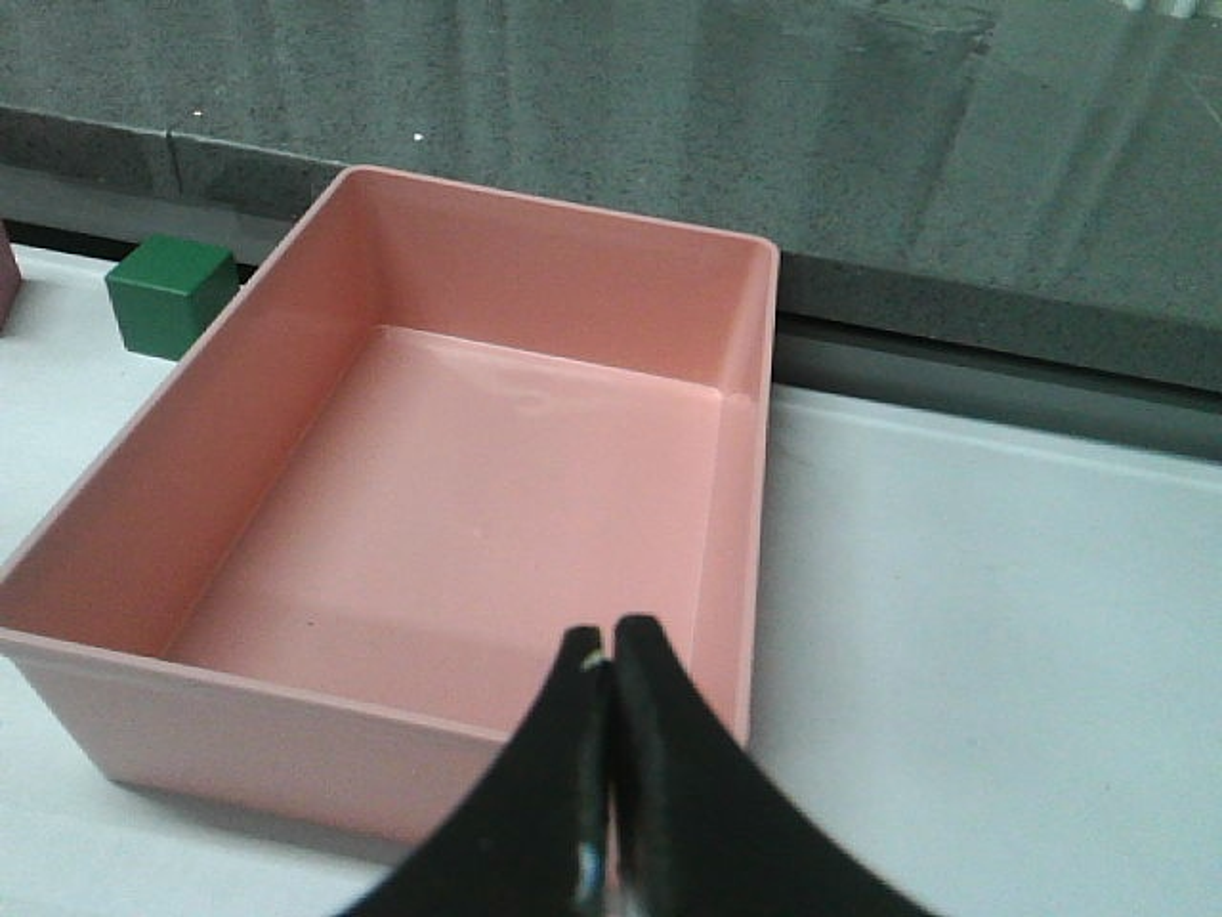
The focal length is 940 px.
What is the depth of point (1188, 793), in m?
0.409
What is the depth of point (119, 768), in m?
0.346
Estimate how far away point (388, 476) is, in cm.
48.2
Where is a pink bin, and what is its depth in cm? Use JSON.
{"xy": [107, 505], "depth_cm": 34.3}
